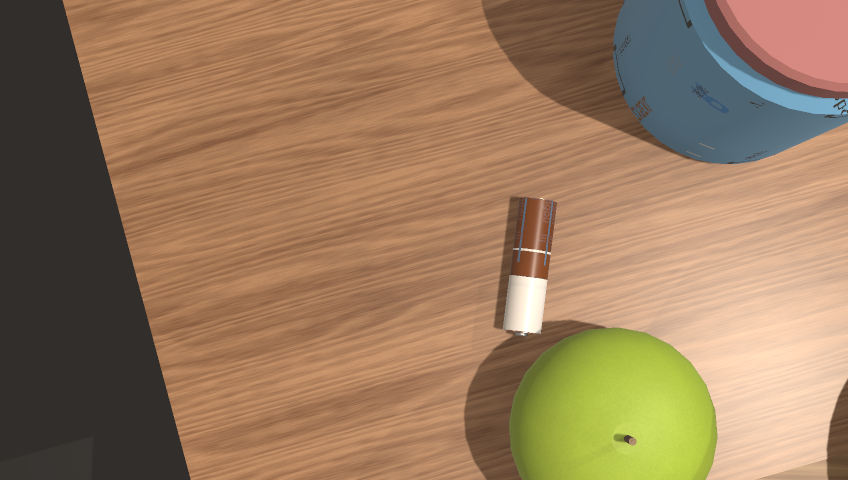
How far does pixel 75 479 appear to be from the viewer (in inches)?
48.47

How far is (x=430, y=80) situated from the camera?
0.520m

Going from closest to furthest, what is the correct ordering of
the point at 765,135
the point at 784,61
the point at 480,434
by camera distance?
the point at 784,61, the point at 765,135, the point at 480,434

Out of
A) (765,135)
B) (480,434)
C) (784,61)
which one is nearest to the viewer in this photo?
(784,61)

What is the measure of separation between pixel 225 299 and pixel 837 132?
0.242m

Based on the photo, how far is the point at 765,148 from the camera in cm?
46.6

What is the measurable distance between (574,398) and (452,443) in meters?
0.076

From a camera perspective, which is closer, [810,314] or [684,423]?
[684,423]

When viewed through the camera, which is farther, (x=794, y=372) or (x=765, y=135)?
(x=794, y=372)

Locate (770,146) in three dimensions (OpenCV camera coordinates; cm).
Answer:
(11.7, -3.2, 46.0)

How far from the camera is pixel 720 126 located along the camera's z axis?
444 mm

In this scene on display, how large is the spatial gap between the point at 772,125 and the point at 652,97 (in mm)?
65

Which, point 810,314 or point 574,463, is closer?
point 574,463

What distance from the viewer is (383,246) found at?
1.693 feet

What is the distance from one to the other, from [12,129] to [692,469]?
938 millimetres

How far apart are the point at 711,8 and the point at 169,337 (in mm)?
244

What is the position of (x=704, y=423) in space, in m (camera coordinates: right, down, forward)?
(0.094, 0.062, 0.458)

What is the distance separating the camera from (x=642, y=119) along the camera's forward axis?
508mm

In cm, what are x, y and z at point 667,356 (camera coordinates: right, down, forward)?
(8.3, 4.0, 46.3)

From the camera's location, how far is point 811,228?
51.8cm

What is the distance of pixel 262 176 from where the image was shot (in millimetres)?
517

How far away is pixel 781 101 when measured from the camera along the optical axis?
38.7 centimetres

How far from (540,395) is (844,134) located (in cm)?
16.4
